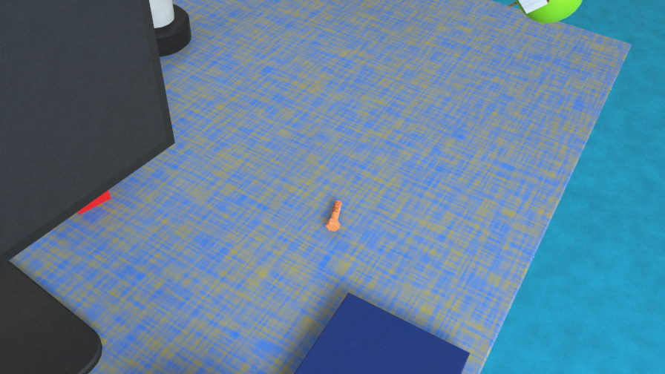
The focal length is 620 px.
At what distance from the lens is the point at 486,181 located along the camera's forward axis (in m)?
0.701

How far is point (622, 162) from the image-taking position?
181.3 cm

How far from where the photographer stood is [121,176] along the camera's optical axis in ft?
1.839

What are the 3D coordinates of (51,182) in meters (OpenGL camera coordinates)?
(-0.225, 0.004, -0.495)

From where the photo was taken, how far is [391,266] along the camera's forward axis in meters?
0.612

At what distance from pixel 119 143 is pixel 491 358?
3.446ft

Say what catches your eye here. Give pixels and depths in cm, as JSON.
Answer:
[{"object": "bolt", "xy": [334, 218], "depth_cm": 63.8}]

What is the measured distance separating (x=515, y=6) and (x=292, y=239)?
6.852 feet

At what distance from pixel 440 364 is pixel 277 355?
14.0 centimetres

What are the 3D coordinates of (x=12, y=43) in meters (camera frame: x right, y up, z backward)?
(-0.213, 0.096, -0.412)

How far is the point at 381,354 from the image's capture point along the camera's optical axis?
20.36 inches

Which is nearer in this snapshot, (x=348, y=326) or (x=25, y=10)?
(x=25, y=10)

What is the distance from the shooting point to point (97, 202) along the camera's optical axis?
64.7cm

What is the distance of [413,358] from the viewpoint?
51.6cm

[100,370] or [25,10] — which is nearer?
[25,10]

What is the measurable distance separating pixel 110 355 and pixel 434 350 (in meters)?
0.277

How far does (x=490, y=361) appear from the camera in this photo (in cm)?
134.2
